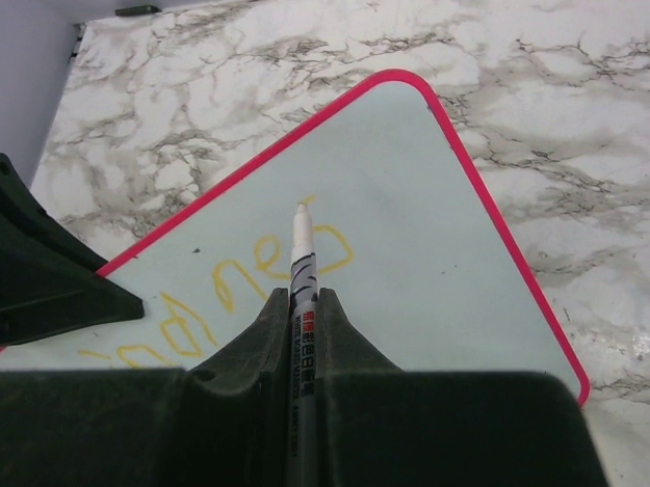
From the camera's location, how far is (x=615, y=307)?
31.9 cm

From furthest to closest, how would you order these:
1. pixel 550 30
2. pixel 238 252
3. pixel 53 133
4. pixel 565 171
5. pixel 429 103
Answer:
1. pixel 53 133
2. pixel 550 30
3. pixel 565 171
4. pixel 238 252
5. pixel 429 103

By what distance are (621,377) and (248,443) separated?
34.9 cm

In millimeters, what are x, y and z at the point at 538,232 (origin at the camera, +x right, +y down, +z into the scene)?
(185, -10, 352)

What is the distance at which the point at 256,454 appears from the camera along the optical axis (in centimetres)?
6.8

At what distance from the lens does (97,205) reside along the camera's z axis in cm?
54.9

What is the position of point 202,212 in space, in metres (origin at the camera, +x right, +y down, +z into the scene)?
(-0.072, -0.018, 0.239)

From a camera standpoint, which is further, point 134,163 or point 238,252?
point 134,163

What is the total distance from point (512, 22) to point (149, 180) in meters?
0.45

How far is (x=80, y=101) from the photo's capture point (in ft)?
2.02

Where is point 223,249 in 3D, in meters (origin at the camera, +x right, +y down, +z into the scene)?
(-0.061, 0.004, 0.246)

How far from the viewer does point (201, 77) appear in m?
0.54

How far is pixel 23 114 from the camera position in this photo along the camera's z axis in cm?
63.6

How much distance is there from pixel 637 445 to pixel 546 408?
36.2 centimetres

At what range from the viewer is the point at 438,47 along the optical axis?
42.7 centimetres

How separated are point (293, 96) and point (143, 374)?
0.48 metres

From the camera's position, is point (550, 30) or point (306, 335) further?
point (550, 30)

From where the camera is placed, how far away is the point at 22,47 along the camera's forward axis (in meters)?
0.63

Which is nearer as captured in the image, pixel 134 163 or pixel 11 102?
pixel 134 163

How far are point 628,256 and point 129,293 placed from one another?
0.37 metres

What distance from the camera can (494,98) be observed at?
0.39 m

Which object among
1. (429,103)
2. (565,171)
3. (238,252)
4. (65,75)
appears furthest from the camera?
(65,75)

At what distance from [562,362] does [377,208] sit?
0.18 m
